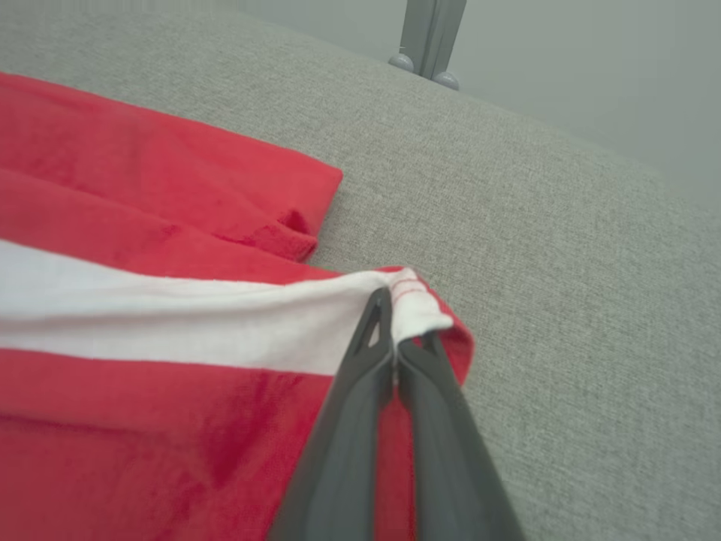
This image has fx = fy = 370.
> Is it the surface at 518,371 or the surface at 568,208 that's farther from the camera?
surface at 568,208
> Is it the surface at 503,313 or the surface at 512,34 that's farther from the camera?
surface at 512,34
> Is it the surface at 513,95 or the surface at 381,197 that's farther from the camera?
surface at 513,95
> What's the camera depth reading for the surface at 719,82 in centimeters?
39.6
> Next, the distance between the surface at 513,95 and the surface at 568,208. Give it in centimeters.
39.5
